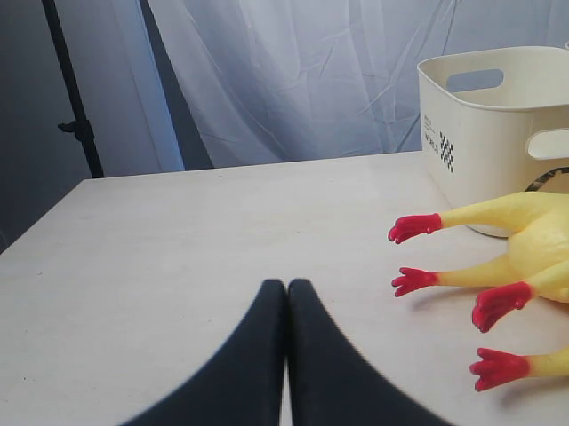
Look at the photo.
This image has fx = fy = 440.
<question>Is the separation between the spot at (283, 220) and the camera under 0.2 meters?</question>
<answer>No</answer>
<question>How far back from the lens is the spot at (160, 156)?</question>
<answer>Roughly 1.131 meters</answer>
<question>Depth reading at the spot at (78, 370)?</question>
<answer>Roughly 0.369 meters</answer>
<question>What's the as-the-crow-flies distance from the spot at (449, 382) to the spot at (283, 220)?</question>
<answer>Roughly 0.275 meters</answer>
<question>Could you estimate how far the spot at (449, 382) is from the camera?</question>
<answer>Roughly 0.314 meters</answer>
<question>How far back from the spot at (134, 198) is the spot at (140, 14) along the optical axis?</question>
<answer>Roughly 0.240 meters</answer>
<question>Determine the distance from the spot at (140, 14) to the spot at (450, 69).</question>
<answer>Roughly 0.630 meters</answer>
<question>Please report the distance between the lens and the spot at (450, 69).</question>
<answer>Roughly 0.589 meters</answer>
